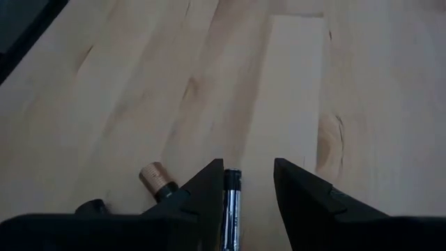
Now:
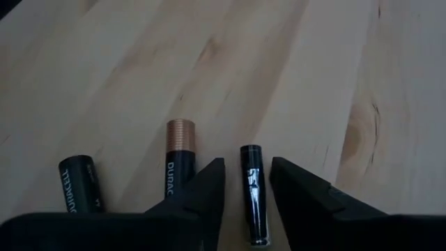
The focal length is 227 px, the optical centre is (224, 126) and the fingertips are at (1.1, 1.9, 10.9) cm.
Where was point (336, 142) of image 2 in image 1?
[311, 153]
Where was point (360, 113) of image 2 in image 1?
[327, 126]
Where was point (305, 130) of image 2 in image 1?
[283, 146]
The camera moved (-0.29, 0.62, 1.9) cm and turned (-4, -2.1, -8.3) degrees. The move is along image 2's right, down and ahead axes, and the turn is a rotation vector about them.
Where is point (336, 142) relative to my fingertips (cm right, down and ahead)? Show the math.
Same point in image 1: (311, 153)
Lens distortion: small
Corrected for the turn = (311, 153) rotated by (4, 2.1, 8.3) degrees = (316, 150)
Shift in x = 316 − 336 = -20 px
Pixels from centre = 316 − 224 = 92 px
Depth = (focal length × move right − pixels from centre × move ahead) / shift = (227 × (-0.29) − 92 × 1.9) / (-20) = (-65.83 − 174.8) / (-20) = -240.63 / (-20) = 12.0 cm
Right of the camera = (x − centre x) × depth / focal length = (336 − 224) × 12.0 / 227 = 5.9 cm
Down from the camera = (y − centre y) × depth / focal length = (142 − 126) × 12.0 / 227 = 0.8 cm
From the fingertips = (right, down, depth) − fingertips = (5.9, 0.8, 12.0) − (1.1, 1.9, 10.9) = (4.8, -1.1, 1.1) cm
Is that point where the fingertips would close? maybe
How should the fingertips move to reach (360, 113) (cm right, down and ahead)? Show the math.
Same point in image 1: (327, 126)
Lens distortion: small
Corrected for the turn = (327, 126) rotated by (4, 2.1, 8.3) degrees = (337, 126)
Shift in x = 337 − 360 = -23 px
Pixels from centre = 337 − 224 = 113 px
Depth = (focal length × move right − pixels from centre × move ahead) / shift = (227 × (-0.29) − 113 × 1.9) / (-23) = (-65.83 − 214.7) / (-23) = -280.53 / (-23) = 12.2 cm
Right of the camera = (x − centre x) × depth / focal length = (360 − 224) × 12.2 / 227 = 7.3 cm
Down from the camera = (y − centre y) × depth / focal length = (113 − 126) × 12.2 / 227 = -0.7 cm
From the fingertips = (right, down, depth) − fingertips = (7.3, -0.7, 12.2) − (1.1, 1.9, 10.9) = (6.2, -2.6, 1.3) cm
Is that point where the fingertips would close? no
